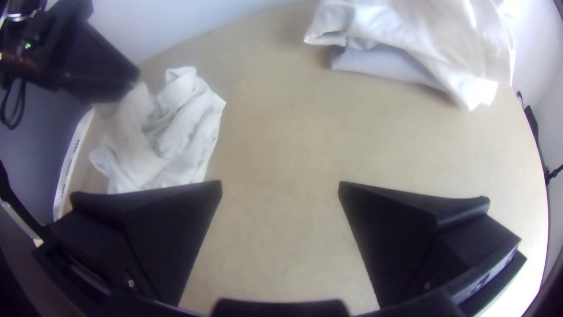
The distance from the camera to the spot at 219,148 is 25.2 centimeters.
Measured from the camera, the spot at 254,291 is 15.2 centimeters away.
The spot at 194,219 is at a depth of 7.8 centimeters.
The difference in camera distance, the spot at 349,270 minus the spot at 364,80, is -9.6 centimeters.
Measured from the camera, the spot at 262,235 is 18.1 centimeters away.
